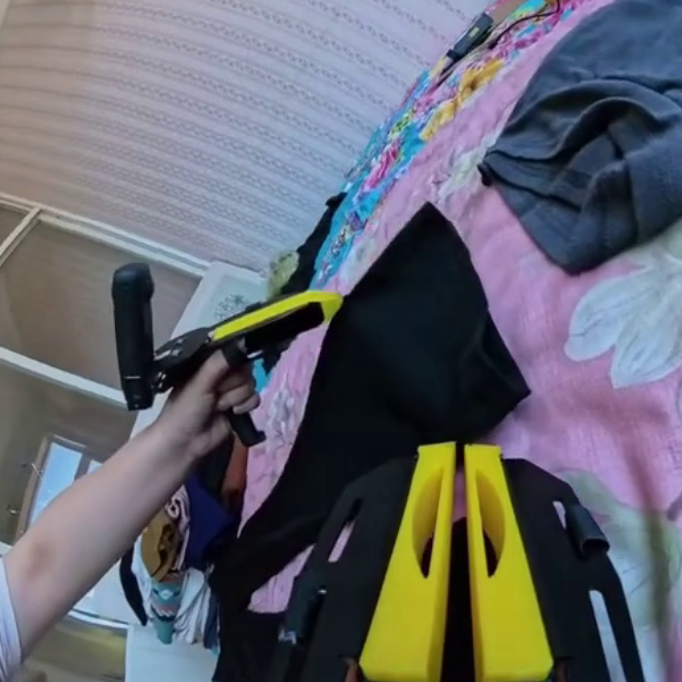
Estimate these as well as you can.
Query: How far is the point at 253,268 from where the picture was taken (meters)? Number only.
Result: 2.6
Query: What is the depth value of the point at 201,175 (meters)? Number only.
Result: 2.1
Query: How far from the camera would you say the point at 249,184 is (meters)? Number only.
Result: 2.1
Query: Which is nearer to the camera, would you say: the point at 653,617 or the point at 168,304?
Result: point at 653,617
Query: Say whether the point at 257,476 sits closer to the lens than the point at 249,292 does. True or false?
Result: True
